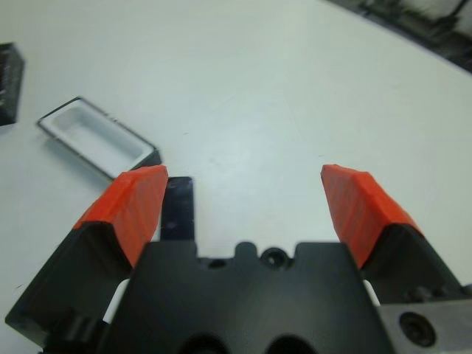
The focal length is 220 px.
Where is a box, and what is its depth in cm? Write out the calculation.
Position in the image: (98, 137)
Edges: (85, 161), (115, 119)
Span in the image = sqrt((115 - 85)^2 + (161 - 119)^2) = 52 px
Actual span ≈ 4.8 cm
Depth = focal length * actual span / span in the image = 220 * 4.8 / 52 = 20.3 cm
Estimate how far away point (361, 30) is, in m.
0.421
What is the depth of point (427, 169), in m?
0.262
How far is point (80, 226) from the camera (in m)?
0.068
